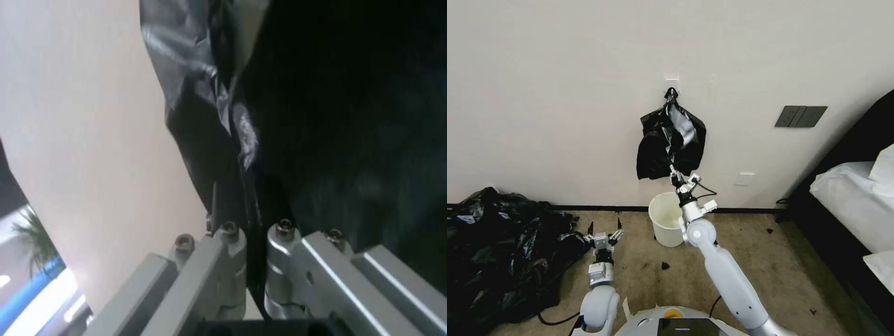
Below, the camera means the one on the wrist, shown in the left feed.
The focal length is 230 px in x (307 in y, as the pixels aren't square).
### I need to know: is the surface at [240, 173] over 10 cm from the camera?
Yes

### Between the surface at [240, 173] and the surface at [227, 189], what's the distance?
Roughly 1.1 cm in a straight line.

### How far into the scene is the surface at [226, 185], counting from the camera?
Estimated at 12.0 cm.

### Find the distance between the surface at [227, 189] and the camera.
I'd say 11.8 cm.

